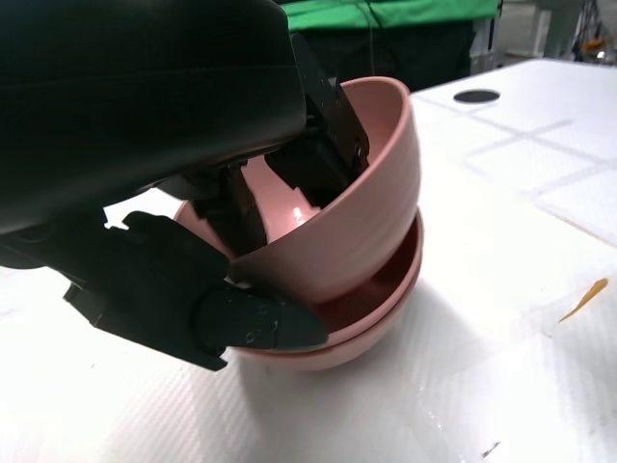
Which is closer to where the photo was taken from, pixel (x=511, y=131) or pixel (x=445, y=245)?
pixel (x=445, y=245)
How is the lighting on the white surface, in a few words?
Bright, with some washed-out areas
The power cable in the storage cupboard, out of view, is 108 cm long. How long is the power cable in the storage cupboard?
The power cable in the storage cupboard is 108 cm long.
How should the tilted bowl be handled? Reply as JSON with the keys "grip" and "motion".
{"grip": "hold the rim firmly but gently", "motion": "lift slowly so that nothing beneath it is dragged along"}
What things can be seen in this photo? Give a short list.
Black gripper, pink bowls, white table, green cloth
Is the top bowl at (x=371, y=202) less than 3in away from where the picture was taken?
Nope.
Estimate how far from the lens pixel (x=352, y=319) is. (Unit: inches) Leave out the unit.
6.3
